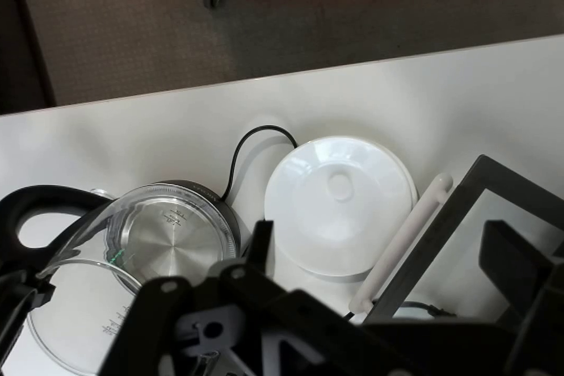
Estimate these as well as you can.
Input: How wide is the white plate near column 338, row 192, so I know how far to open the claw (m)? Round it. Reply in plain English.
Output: Width-wise, the white plate near column 338, row 192 comes in at 0.16 m.
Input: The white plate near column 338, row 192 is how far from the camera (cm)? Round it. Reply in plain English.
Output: From the lens, the white plate near column 338, row 192 is about 46 cm away.
